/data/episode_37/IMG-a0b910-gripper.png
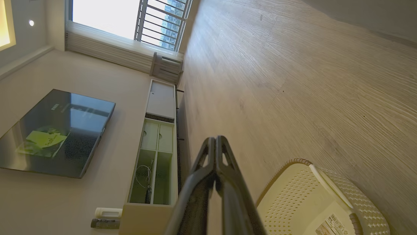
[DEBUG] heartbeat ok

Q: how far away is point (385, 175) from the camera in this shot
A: about 0.39 m
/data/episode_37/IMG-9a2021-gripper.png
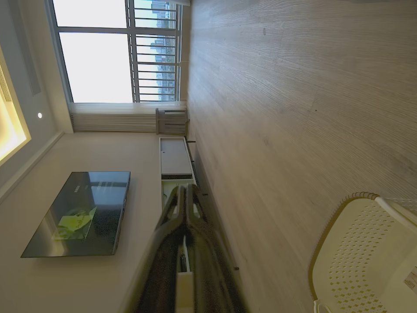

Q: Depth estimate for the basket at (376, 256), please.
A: about 0.49 m
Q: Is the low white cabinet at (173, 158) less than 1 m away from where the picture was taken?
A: nope
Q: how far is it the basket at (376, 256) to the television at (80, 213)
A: about 2.19 m
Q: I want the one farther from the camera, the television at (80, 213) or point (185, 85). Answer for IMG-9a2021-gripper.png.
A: point (185, 85)
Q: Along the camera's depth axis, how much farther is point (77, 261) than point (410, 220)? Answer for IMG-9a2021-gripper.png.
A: about 1.31 m
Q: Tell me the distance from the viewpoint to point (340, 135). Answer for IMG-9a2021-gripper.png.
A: about 0.63 m
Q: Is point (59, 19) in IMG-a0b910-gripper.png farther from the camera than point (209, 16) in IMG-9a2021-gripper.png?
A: yep
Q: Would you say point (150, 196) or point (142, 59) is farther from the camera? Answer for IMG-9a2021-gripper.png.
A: point (142, 59)
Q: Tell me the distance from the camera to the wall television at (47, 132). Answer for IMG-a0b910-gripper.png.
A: about 1.80 m
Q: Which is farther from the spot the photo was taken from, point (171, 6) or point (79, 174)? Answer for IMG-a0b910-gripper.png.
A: point (171, 6)
